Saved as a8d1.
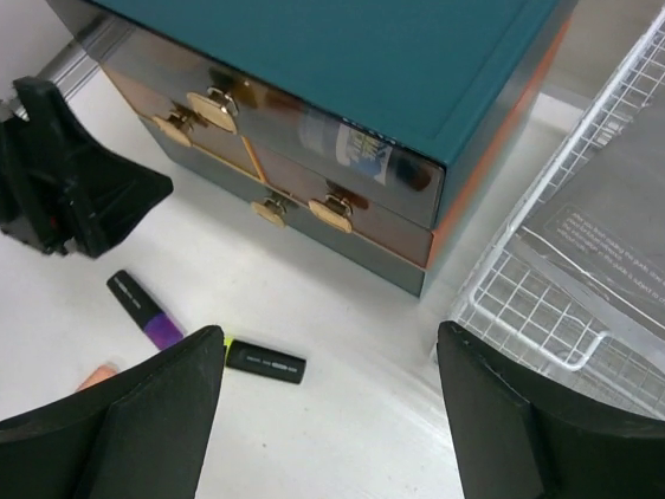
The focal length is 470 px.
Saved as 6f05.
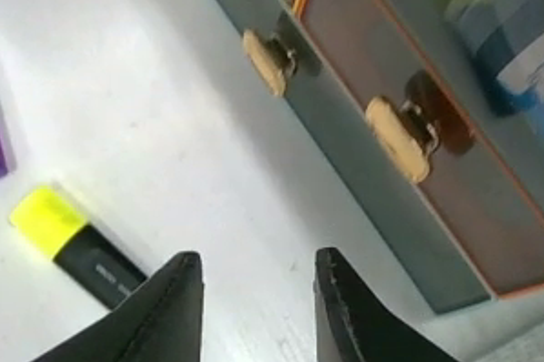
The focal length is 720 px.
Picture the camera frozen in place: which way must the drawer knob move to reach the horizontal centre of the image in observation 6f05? left
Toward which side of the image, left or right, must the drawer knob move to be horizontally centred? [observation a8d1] right
